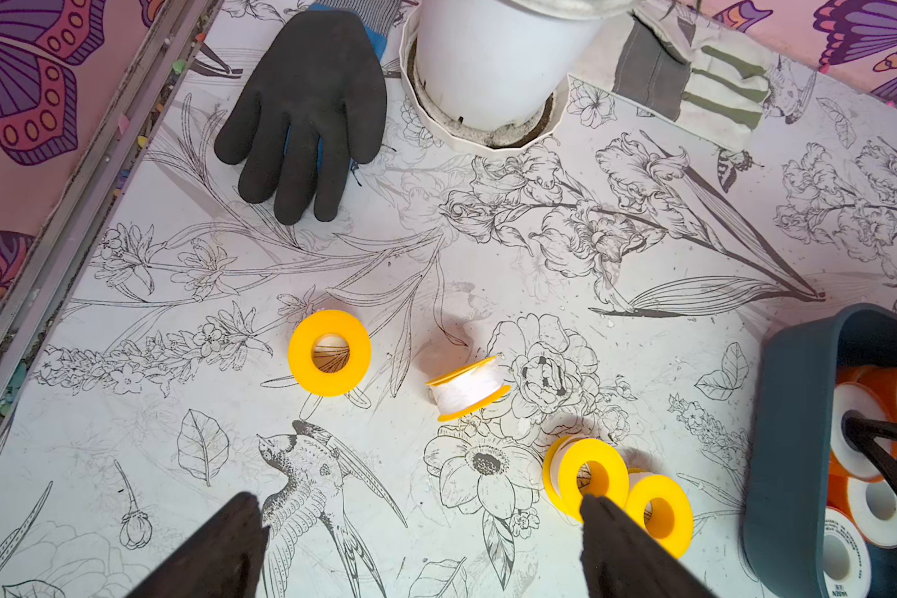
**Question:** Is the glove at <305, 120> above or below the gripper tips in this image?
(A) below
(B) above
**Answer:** (B)

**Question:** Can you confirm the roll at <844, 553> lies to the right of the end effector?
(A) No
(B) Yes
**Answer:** (B)

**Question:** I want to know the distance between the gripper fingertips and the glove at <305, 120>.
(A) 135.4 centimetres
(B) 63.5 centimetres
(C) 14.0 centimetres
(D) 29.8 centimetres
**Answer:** (D)

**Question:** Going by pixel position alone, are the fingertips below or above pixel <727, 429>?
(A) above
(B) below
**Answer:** (B)

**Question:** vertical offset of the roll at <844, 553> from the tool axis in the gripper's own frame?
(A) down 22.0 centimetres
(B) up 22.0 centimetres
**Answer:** (A)

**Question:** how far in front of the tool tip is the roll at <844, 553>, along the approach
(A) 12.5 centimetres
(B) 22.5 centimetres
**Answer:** (A)

